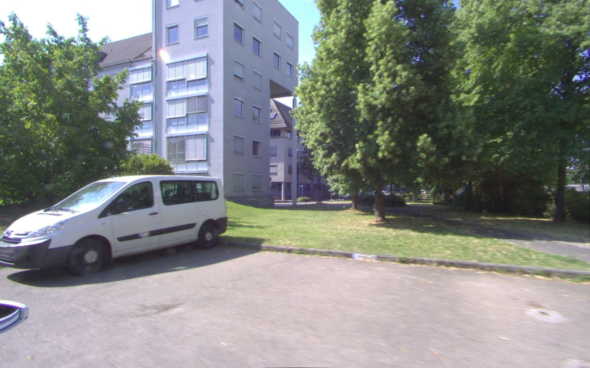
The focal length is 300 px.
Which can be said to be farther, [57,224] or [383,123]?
[383,123]

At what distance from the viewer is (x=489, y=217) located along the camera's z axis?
16697mm

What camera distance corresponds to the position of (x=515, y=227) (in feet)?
42.0

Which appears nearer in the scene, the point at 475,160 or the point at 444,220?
the point at 475,160

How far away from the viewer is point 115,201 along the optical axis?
6059 mm

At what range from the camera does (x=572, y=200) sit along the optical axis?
14.4m

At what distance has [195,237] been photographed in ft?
25.8

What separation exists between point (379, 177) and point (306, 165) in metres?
38.6

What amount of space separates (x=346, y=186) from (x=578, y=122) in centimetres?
953

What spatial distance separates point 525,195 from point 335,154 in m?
13.1

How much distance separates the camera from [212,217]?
27.4ft

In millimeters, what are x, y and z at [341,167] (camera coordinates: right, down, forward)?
(1863, -862, 12279)

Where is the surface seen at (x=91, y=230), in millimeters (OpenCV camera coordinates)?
(-3811, 734, 5646)

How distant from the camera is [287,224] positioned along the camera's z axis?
1306 centimetres

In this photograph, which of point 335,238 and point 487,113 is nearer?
point 335,238

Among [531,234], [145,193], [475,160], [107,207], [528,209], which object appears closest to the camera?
[107,207]

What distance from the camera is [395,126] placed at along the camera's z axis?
10636 millimetres

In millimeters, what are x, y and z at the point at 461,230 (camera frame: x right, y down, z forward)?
(6417, 1525, 11644)

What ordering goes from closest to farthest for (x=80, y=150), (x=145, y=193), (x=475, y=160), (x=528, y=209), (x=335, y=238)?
(x=145, y=193) < (x=335, y=238) < (x=475, y=160) < (x=80, y=150) < (x=528, y=209)

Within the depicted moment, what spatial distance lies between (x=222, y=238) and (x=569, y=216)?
16466 mm

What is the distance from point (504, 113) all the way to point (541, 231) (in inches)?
191

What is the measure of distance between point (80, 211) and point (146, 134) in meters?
24.5

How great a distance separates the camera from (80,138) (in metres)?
12.1
